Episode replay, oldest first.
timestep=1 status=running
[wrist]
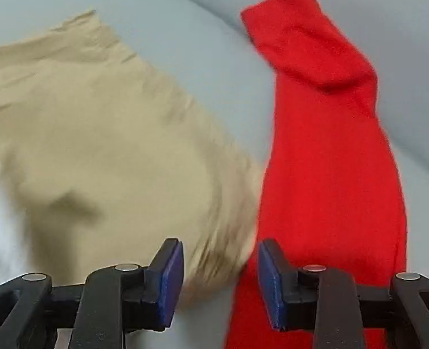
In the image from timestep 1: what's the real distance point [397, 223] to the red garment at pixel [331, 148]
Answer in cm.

~9.6 cm

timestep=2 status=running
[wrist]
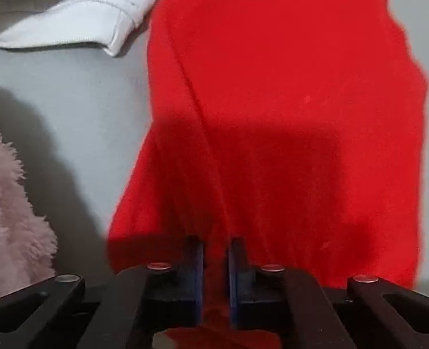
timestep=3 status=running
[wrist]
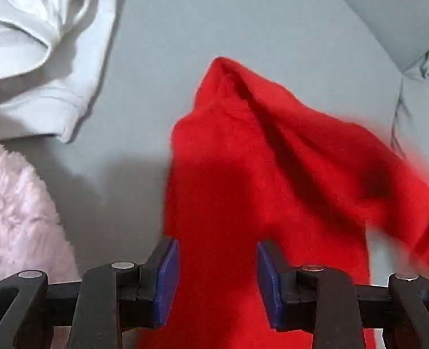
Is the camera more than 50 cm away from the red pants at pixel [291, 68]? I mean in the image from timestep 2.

no

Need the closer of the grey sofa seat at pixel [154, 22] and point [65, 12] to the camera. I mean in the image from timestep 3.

point [65, 12]

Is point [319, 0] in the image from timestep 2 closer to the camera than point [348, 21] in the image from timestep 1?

yes

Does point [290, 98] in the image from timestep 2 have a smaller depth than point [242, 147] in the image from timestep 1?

yes

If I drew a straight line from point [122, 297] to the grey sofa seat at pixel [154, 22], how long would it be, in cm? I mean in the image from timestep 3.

~28.0 cm

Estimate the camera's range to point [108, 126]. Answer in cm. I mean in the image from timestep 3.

~25.5 cm

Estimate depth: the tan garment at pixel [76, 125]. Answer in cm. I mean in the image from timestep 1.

~27.0 cm

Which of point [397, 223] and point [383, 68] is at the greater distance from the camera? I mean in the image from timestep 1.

point [383, 68]

